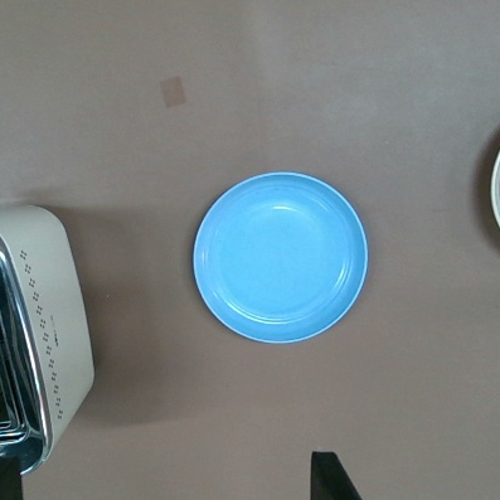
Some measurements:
1. Would a person facing the camera need to reach to their left to get the toaster?
no
2. Suppose the toaster gets nudged to the left in the picture; would it end up more centred?
no
